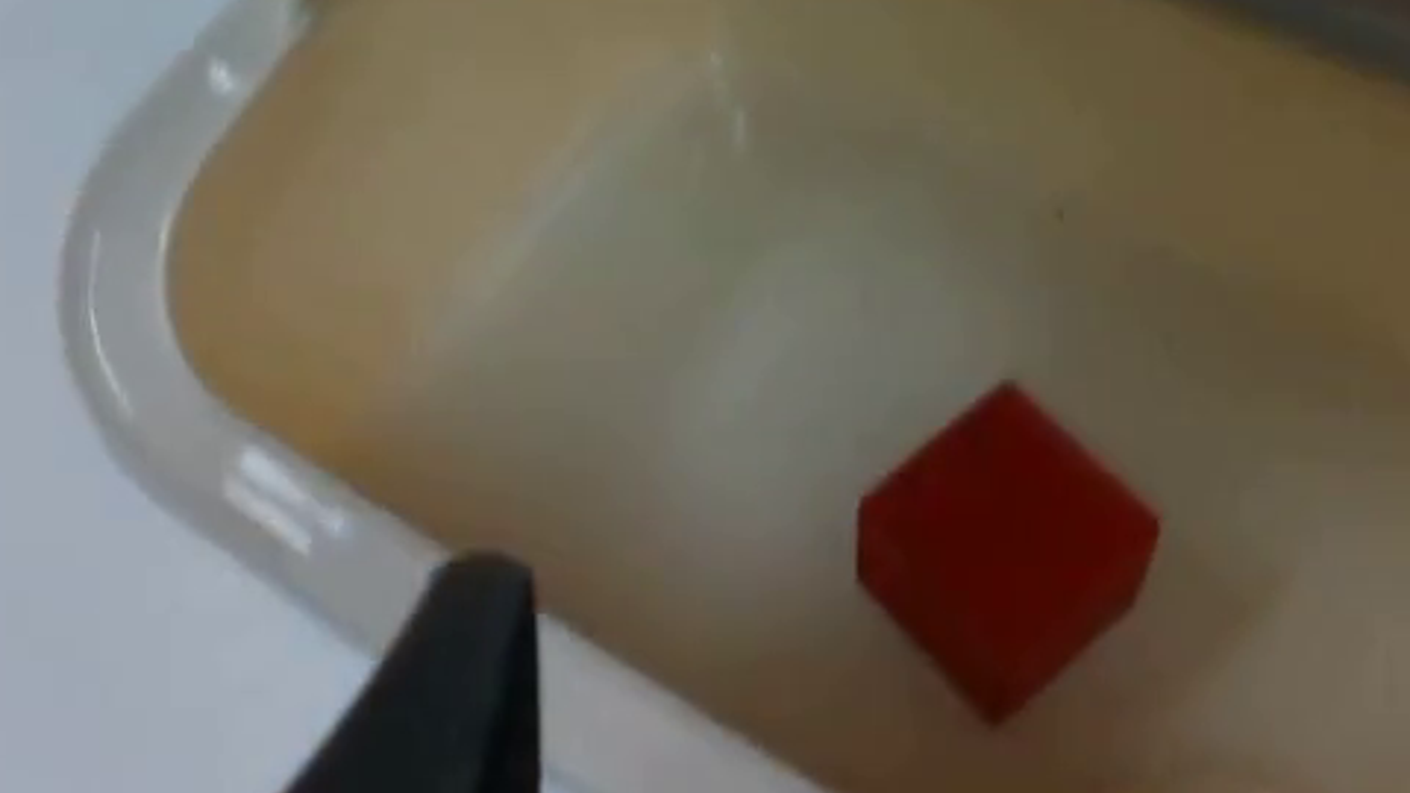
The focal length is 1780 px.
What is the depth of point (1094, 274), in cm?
50.2
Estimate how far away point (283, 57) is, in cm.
41.9
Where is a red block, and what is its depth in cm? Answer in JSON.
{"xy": [1006, 547], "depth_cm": 40.9}
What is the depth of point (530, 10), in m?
0.498
